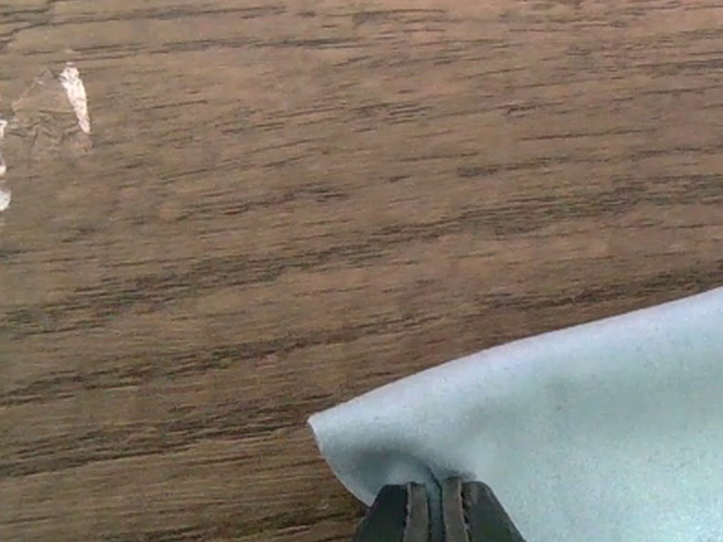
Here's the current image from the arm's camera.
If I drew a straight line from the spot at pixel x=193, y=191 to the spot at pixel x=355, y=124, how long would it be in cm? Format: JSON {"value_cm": 2.6}
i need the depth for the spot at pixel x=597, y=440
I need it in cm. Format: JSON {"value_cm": 10.1}
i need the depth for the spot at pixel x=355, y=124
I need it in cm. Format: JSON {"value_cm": 11.0}
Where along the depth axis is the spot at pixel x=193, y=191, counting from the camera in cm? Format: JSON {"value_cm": 10.7}
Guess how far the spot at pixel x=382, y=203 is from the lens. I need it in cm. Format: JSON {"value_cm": 10.8}
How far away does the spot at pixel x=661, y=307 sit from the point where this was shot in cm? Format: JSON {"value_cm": 10.5}
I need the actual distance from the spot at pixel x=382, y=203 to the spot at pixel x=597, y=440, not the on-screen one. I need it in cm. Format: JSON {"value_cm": 4.7}
